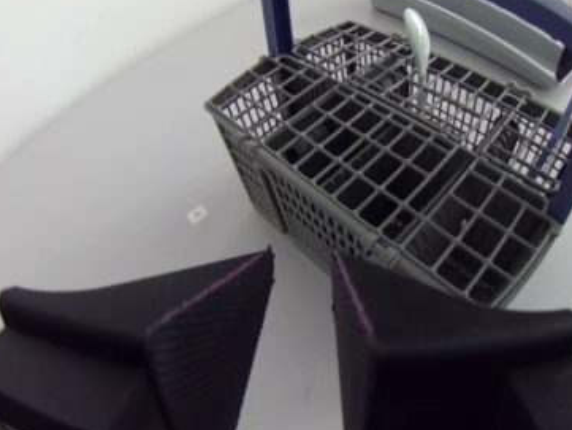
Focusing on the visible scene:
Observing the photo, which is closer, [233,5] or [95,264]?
[95,264]

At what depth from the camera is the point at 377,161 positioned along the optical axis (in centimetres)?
17.9

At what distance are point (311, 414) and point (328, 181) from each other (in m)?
0.161

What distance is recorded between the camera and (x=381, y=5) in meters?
0.486

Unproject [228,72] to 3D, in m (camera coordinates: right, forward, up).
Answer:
(-0.083, 0.471, 0.197)

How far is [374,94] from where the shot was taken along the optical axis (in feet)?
0.675

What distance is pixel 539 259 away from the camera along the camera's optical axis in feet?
0.435

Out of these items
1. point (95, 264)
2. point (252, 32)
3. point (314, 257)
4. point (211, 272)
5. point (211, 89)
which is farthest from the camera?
point (252, 32)

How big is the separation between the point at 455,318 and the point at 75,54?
0.639m

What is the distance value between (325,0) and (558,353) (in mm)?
660

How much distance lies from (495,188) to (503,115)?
61 millimetres

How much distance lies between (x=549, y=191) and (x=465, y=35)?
35.1cm

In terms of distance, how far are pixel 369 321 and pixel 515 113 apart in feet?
0.640

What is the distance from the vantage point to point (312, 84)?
0.726 feet

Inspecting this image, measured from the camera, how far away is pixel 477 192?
162 millimetres

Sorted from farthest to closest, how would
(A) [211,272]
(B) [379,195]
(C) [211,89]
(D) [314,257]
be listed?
(C) [211,89] > (D) [314,257] > (B) [379,195] > (A) [211,272]

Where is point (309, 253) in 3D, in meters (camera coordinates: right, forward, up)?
(0.018, 0.273, -0.029)

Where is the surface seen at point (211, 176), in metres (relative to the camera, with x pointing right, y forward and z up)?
(-0.077, 0.362, 0.038)

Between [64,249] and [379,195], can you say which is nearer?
[379,195]

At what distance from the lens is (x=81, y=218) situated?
1.203ft

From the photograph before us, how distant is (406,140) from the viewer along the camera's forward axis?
0.604 ft

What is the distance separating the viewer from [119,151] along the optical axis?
1.373ft

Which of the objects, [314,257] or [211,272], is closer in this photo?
[211,272]
